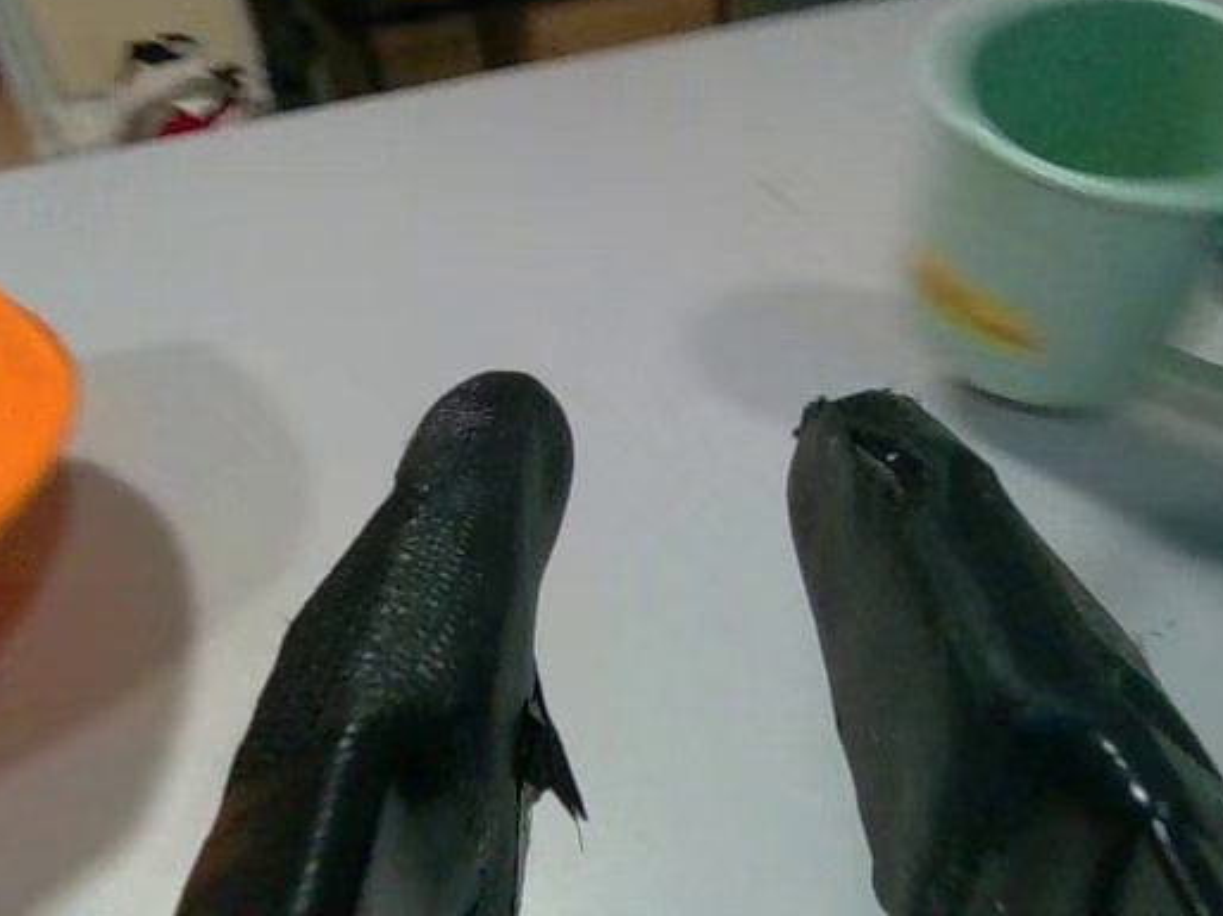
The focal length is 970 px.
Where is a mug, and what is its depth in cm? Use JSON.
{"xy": [1079, 243], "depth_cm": 23.8}
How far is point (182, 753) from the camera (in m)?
0.217
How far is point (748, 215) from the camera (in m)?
0.423
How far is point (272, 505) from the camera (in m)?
0.286
